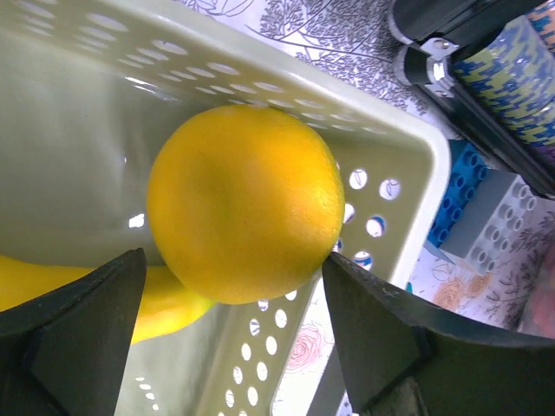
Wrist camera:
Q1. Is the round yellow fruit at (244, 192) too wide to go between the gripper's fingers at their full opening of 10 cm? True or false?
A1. False.

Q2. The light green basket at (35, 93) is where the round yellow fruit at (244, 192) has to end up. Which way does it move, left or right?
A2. Left.

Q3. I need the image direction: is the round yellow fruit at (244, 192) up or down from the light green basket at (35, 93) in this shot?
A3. Down.

